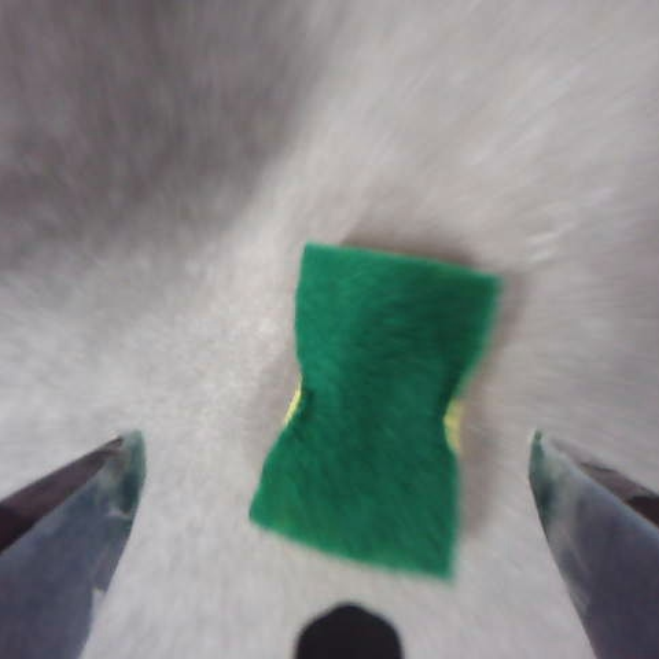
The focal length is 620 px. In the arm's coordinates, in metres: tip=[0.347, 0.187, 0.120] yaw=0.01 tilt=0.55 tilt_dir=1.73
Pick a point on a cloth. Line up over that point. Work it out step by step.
Cloth: at (376, 404)
Where the gripper would land: (355, 442)
Gap right in the picture: about 0.006 m
Gap up in the picture: about 0.012 m
Picture right, in the arm's axes = (cos(yaw), sin(yaw)) = (cos(0.01), sin(0.01)) = (1.000, 0.010)
Picture up, in the arm's axes = (-sin(yaw), cos(yaw)) = (-0.010, 1.000)
Move = gap right * picture right + gap up * picture up = 0.006 * (1.000, 0.010) + 0.012 * (-0.010, 1.000) = (0.006, 0.012) m
Goal = tip + move = (0.347, 0.187) + (0.006, 0.012) = (0.353, 0.199) m
Distance to move = sqrt(0.006^2 + 0.012^2) = 0.013 m
Lined up before moving (within 0.02 m)? 0.013 < 0.02, so yes
